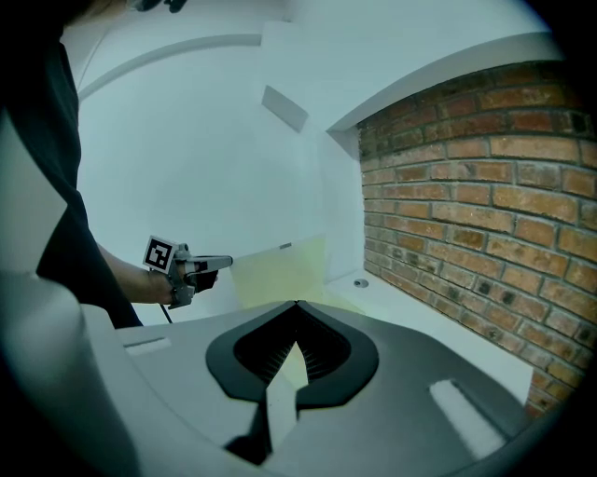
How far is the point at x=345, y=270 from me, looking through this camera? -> Somewhere near 679 millimetres.
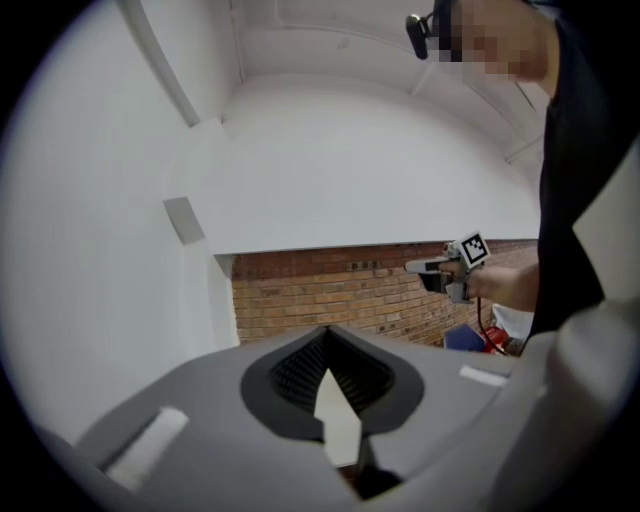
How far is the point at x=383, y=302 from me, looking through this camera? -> Somewhere near 885 millimetres.
